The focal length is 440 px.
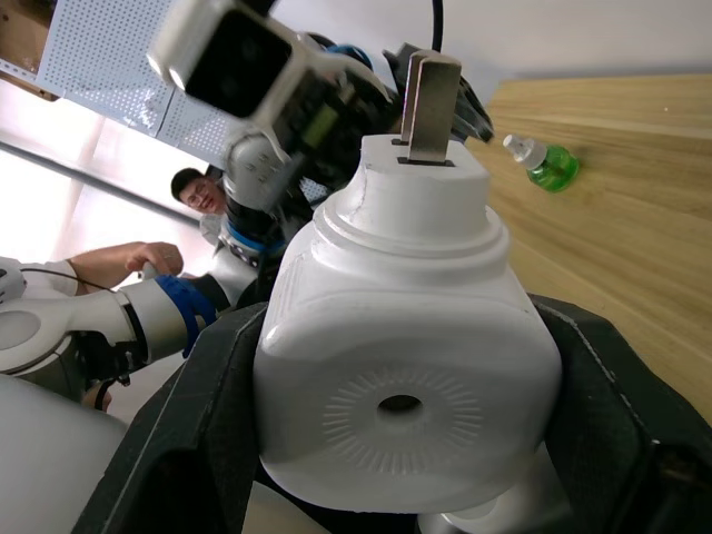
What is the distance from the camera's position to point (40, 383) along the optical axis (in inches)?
10.65

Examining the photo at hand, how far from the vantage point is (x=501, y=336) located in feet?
0.231

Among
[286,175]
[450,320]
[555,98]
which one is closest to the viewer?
[450,320]

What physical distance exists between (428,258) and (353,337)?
0.018m

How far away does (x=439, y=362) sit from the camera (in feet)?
0.238

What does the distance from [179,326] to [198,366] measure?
0.944 feet

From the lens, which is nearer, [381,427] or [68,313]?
[381,427]

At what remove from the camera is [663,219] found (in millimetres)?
346

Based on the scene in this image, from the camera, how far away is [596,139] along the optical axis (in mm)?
441

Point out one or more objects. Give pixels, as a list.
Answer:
- person (201,191)

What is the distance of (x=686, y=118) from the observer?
1.179 feet

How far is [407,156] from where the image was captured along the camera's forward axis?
0.256 ft

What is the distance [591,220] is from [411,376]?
402mm

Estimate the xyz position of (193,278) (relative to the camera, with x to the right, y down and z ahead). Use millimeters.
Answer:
(-140, 10, 369)

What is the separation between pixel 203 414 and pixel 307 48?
18.9 centimetres

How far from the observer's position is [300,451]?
0.271ft

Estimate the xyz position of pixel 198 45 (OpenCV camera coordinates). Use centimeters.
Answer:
(-6.4, -8.9, 17.2)

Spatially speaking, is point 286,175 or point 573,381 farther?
point 286,175
